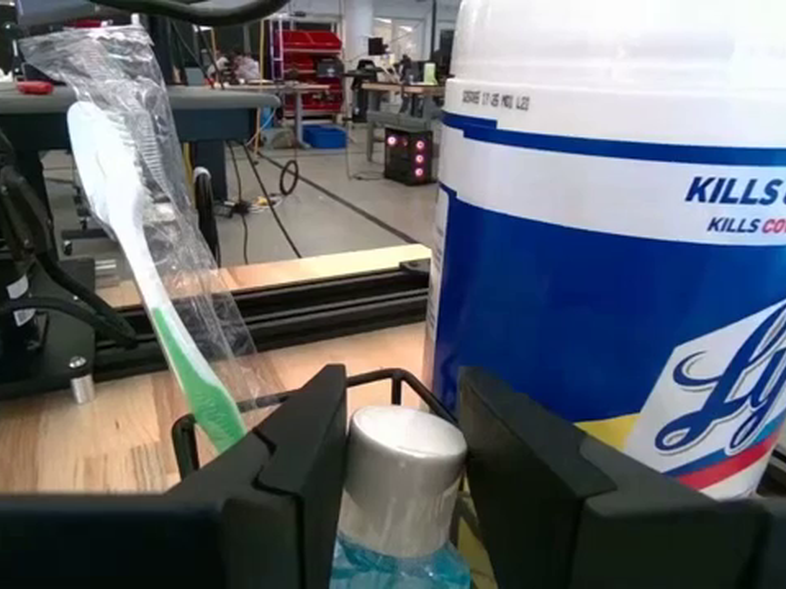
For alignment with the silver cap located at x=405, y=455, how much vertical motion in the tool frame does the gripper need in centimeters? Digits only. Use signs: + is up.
-0.2
